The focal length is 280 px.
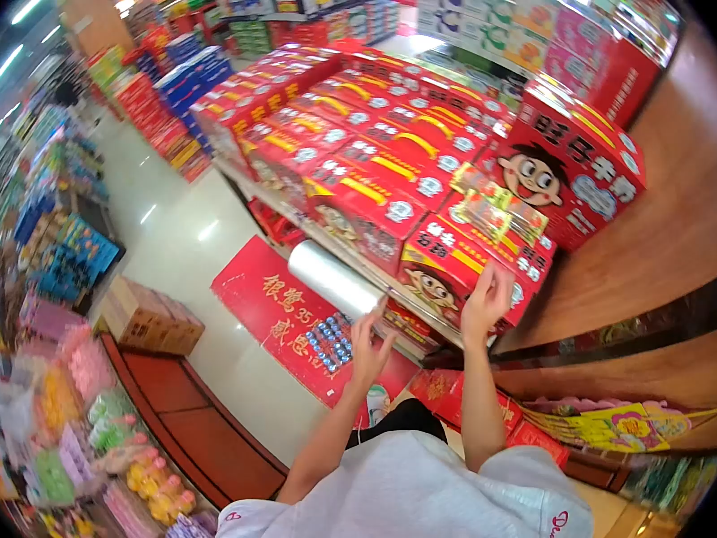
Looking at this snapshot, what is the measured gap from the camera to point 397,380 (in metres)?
1.37

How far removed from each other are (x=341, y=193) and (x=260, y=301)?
3.949 ft

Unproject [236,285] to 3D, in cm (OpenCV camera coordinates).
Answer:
(-77.6, 10.4, 163.9)

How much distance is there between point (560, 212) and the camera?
0.45 meters

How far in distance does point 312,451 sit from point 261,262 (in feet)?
4.62

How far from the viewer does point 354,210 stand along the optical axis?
0.56 metres

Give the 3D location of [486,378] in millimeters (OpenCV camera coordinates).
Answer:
(214, 183, 399)

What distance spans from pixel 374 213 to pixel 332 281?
0.956 feet

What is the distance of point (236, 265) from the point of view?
1700mm

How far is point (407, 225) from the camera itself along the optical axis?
1.775ft

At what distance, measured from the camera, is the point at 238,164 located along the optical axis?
825 millimetres

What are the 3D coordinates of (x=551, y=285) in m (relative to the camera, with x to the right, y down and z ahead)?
(0.468, 0.041, 0.552)

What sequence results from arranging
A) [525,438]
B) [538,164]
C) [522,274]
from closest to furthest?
[538,164] → [522,274] → [525,438]

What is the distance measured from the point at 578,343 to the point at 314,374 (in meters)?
1.29

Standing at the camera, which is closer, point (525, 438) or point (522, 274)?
point (522, 274)

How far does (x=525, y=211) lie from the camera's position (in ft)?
1.62

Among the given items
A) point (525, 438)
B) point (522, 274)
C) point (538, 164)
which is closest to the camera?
point (538, 164)

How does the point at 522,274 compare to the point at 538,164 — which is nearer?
the point at 538,164

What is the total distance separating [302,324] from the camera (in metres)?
1.52

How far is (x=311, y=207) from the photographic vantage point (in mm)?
708

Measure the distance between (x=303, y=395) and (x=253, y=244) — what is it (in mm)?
990

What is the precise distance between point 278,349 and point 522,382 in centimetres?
129.8
